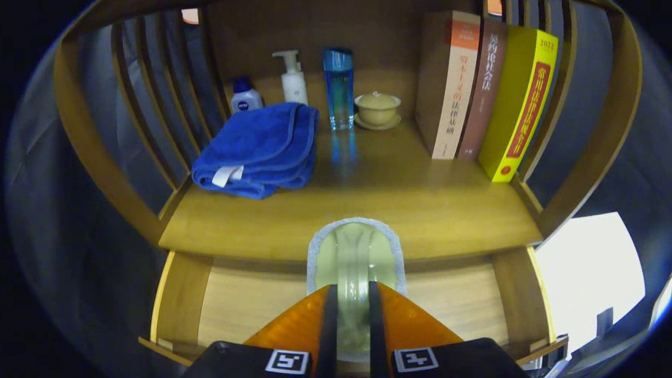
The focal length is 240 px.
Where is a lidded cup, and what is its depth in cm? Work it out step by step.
Pixel: (377, 109)
Edge pixels: (357, 110), (398, 110)
Span in the image = 398 − 357 = 41 px
Physical span ≈ 7.2 cm
Depth = focal length × physical span ÷ span in the image = 240 × 7.2 ÷ 41 = 42.1 cm
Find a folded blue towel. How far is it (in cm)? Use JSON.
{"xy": [259, 148], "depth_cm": 31.0}
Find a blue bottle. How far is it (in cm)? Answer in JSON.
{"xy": [338, 88], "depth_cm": 38.8}
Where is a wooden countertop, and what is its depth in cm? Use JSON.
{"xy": [432, 209], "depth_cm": 29.9}
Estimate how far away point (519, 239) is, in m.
0.252
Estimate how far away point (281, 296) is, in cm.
33.1
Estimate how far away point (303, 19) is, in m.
0.316
